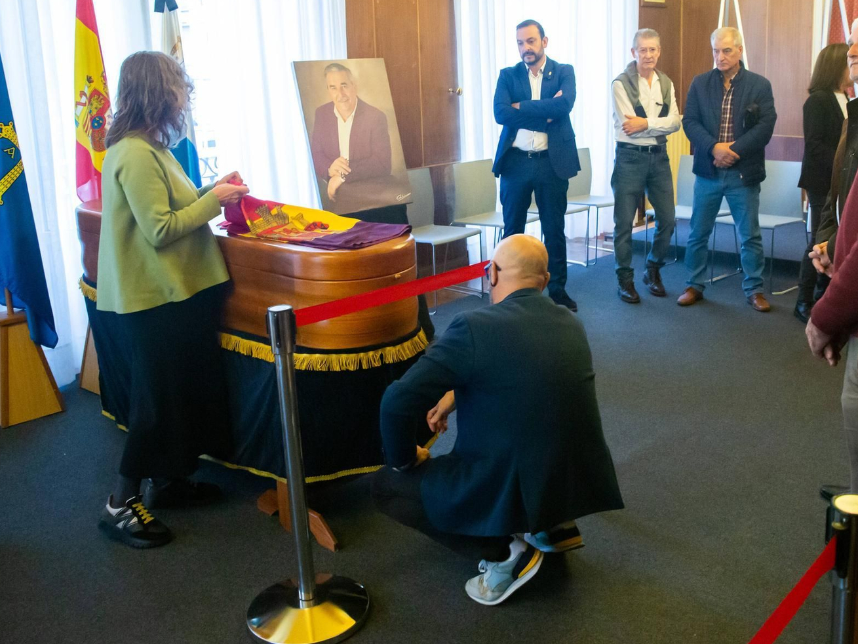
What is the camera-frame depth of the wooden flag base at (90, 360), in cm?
381.4
